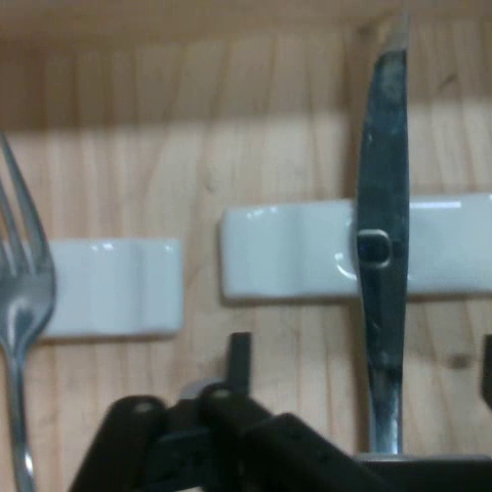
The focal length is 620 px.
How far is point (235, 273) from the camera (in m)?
0.225
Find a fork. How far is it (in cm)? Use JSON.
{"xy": [13, 274], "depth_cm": 22.4}
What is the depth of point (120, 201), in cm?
23.5
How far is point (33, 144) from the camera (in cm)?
23.8
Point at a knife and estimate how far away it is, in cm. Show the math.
Position in the image: (382, 179)
Edge pixels: (357, 234), (407, 235)
Size in the image = √((407 - 357)² + (235 - 234)²) = 50 px
True size ≈ 1.8 cm
Depth = focal length × true size / size in the image = 620 × 1.8 / 50 = 22.3 cm
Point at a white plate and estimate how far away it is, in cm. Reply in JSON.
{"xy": [477, 243], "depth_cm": 22.4}
